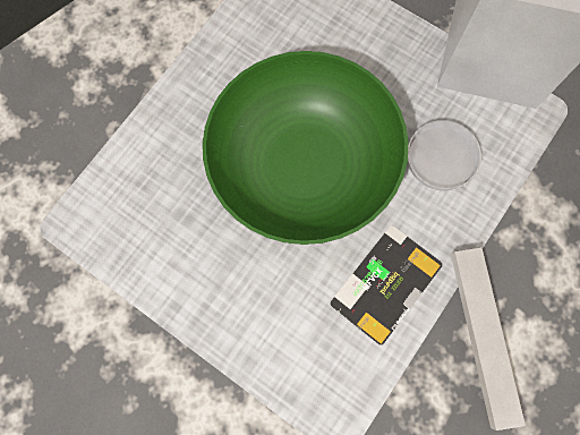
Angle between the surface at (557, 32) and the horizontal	90 deg
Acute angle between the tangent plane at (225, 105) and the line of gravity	22 deg
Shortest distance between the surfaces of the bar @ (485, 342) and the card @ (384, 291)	1 cm
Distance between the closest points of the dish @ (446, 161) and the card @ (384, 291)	4 cm
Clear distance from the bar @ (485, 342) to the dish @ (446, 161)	5 cm
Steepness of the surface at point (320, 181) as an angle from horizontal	0 deg
